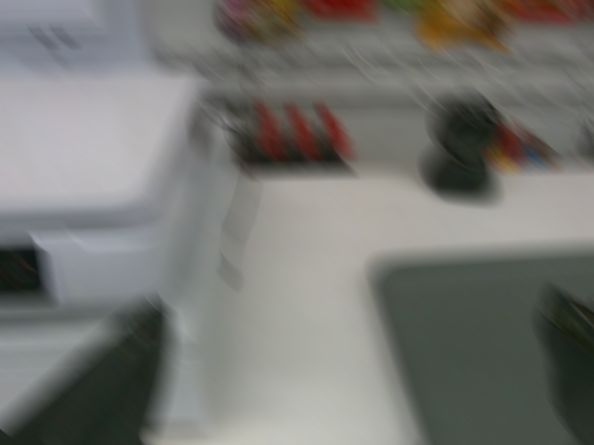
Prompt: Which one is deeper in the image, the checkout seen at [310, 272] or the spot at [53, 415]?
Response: The checkout seen at [310, 272]

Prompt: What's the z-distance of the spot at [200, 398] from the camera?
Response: 31.9 centimetres

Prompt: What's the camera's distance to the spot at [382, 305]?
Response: 45.1 centimetres

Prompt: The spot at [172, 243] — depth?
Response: 30.4 centimetres

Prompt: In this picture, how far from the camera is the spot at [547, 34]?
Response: 103.5 centimetres

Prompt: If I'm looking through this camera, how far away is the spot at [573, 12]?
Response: 99.3 centimetres

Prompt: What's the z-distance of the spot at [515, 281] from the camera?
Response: 48.6 centimetres

